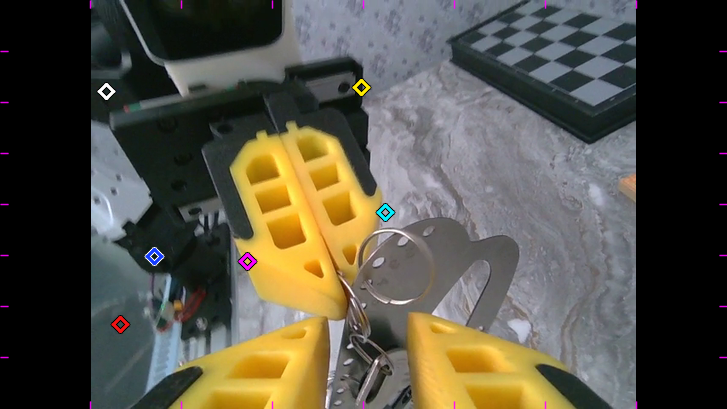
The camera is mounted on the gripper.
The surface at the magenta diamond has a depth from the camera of 10.2 centimetres.
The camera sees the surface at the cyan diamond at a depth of 46.4 centimetres.
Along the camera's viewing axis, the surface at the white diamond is 19.0 centimetres out.
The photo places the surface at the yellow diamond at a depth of 15.9 centimetres.
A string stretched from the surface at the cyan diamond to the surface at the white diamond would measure 33.5 centimetres.
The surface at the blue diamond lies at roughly 39.5 centimetres from the camera.
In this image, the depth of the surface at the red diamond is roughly 50.2 centimetres.
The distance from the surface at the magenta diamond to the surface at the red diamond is 54.8 centimetres.
